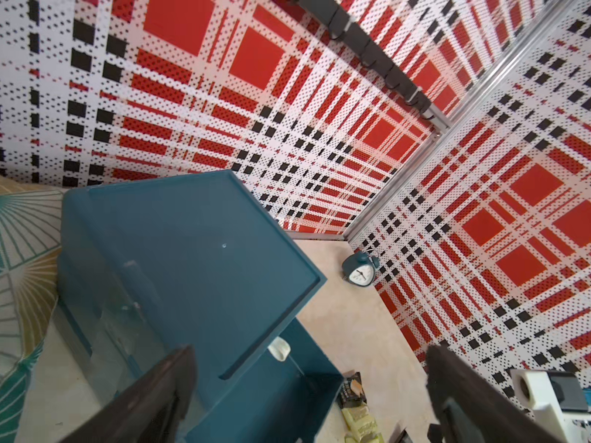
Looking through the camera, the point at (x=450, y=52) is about 53 centimetres away.
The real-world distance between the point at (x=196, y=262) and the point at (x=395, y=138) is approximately 62 centimetres.
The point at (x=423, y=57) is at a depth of 51 centimetres.
